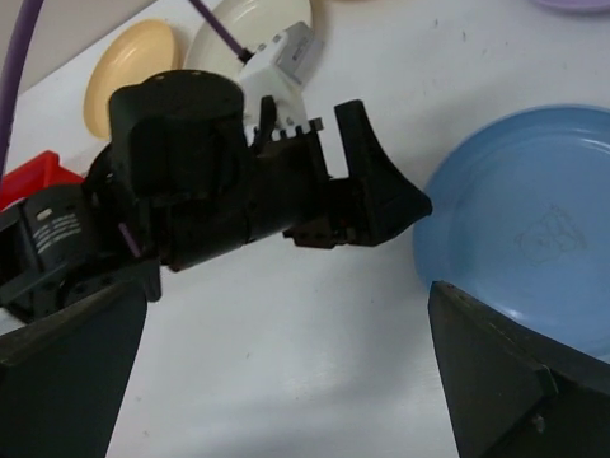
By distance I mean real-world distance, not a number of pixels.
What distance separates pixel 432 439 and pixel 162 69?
607mm

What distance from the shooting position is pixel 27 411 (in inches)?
3.44

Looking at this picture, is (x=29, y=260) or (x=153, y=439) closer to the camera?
(x=29, y=260)

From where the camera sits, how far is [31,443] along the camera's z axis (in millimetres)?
89

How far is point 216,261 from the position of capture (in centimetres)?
56.4

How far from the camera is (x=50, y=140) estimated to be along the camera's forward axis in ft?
2.83

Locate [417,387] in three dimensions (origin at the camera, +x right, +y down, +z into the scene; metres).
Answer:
(0.092, 0.129, 0.406)

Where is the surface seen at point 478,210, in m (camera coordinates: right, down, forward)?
(0.145, -0.015, 0.416)

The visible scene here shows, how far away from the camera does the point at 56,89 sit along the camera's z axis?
90.5 centimetres

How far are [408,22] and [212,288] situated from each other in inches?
13.87

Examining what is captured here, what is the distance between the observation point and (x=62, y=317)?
0.360 feet

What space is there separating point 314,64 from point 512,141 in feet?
0.84

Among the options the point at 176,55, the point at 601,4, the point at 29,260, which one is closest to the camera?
the point at 29,260

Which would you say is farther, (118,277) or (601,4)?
(601,4)

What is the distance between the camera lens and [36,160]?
696 mm

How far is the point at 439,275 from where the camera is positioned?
1.352ft

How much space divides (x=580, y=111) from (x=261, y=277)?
327 mm

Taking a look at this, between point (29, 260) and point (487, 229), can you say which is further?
point (487, 229)

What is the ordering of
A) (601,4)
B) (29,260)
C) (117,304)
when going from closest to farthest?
1. (117,304)
2. (29,260)
3. (601,4)

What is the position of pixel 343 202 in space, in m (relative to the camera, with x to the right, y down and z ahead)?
(0.027, -0.018, 0.349)

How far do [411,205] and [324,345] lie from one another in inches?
6.46

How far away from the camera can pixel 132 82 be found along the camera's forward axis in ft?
2.49

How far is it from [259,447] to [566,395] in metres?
0.44
